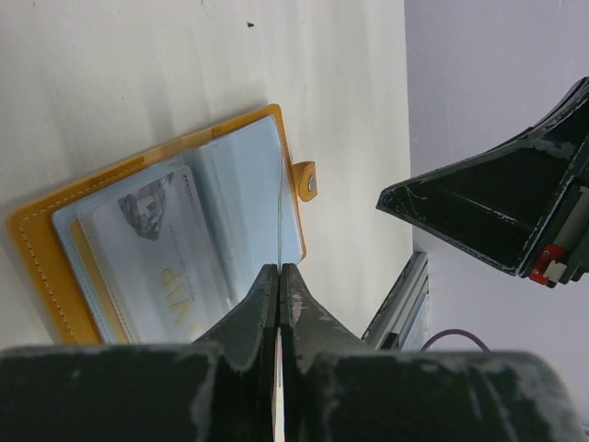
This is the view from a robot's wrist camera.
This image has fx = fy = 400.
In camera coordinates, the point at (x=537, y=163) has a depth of 19.2 cm.
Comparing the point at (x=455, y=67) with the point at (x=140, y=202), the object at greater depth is the point at (x=455, y=67).
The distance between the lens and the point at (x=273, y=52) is 24.3 cm.
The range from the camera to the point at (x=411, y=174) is 59.3 cm.
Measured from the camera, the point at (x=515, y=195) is 19.8 cm away.
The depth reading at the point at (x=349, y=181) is 35.8 cm.
